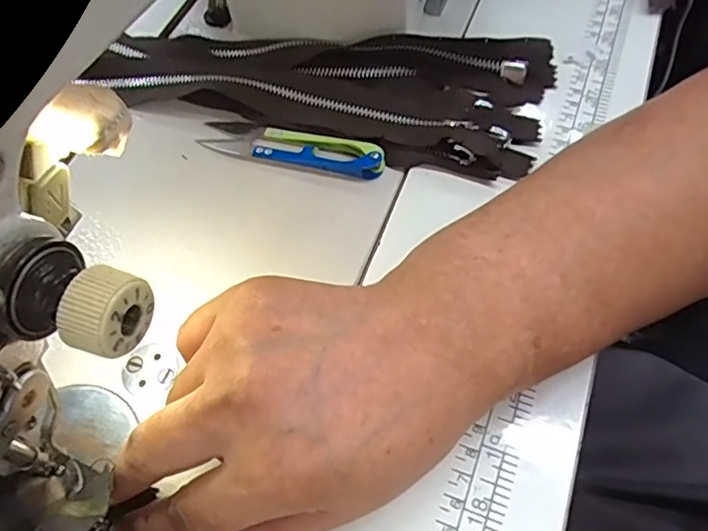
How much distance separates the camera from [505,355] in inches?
7.78

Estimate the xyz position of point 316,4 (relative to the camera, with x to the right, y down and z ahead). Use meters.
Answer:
(-0.022, -0.152, 0.337)

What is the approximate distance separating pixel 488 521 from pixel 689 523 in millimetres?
212

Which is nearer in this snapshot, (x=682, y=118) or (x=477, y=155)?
(x=682, y=118)

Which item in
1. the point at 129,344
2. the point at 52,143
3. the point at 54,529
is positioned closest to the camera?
the point at 129,344

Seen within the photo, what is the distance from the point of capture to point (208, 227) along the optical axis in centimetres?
30.0

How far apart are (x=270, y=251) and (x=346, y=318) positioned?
10.7 cm

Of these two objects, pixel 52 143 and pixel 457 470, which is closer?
pixel 52 143

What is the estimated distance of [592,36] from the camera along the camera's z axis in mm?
344

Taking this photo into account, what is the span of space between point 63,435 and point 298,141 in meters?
0.179

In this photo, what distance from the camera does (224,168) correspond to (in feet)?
1.016

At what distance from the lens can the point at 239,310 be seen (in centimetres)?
19.4

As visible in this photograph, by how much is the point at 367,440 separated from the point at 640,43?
0.960ft

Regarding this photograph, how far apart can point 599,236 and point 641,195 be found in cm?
2.6

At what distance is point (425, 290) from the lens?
0.204m

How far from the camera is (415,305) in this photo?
0.660 feet

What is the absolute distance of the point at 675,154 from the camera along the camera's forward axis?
22.0 centimetres

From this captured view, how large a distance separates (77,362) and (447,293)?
0.169m

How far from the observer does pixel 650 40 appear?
339 millimetres

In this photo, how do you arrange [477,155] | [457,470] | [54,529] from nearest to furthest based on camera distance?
[54,529], [457,470], [477,155]

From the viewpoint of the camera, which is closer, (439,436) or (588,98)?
(439,436)

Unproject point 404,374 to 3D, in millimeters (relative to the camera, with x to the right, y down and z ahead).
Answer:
(17, 36, 190)

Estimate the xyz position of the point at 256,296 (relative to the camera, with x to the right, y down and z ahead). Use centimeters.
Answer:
(-3.3, 1.1, 19.8)
